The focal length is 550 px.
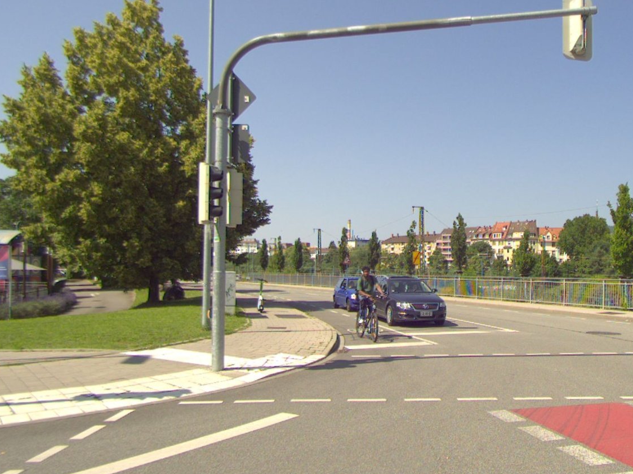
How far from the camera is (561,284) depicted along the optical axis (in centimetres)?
2567

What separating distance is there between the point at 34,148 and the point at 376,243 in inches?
1248

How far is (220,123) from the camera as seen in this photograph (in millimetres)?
9060

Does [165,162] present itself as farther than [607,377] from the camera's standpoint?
Yes

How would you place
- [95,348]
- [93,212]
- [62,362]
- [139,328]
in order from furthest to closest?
[93,212] → [139,328] → [95,348] → [62,362]

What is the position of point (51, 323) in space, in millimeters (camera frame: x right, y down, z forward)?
(-5690, 1845, 12920)

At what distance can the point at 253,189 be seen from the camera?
95.1 feet

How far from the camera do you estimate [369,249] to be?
5018cm

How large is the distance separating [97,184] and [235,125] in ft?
42.4

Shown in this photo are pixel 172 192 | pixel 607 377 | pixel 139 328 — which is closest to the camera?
pixel 607 377

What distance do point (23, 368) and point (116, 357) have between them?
130 centimetres

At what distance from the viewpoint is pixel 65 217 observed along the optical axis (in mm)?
23342

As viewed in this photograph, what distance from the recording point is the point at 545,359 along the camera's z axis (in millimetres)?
9128

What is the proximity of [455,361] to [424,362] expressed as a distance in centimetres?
58

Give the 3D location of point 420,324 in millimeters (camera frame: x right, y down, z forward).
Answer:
(2926, 2370, 15266)

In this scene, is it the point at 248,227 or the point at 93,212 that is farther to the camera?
the point at 248,227

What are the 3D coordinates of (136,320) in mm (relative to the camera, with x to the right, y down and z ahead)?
(-4157, 1908, 13602)

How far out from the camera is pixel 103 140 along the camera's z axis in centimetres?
2101

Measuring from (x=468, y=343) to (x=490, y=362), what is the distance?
2.63 meters

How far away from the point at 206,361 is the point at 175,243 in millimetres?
14747

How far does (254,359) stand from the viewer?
930 cm

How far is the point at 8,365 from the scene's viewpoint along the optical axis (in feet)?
27.6

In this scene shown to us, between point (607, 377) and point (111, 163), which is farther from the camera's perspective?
point (111, 163)
